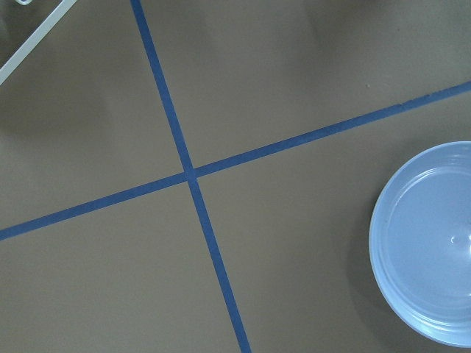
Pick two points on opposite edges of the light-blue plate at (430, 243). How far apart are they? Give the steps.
True span ≈ 18.4 cm
Edge pixels: (419, 153), (419, 333)
Span in the image = 333 − 153 = 180 px
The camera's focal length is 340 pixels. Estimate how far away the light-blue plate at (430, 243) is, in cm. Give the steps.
Depth = focal length × true span ÷ span in the image = 340 × 18.4 ÷ 180 = 34.8 cm
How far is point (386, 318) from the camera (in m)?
0.357
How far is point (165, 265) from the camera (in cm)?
35.2
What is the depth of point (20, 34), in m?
0.354
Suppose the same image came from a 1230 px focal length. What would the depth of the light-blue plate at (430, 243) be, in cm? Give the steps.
Depth = focal length × true span ÷ span in the image = 1230 × 18.4 ÷ 180 = 125.7 cm
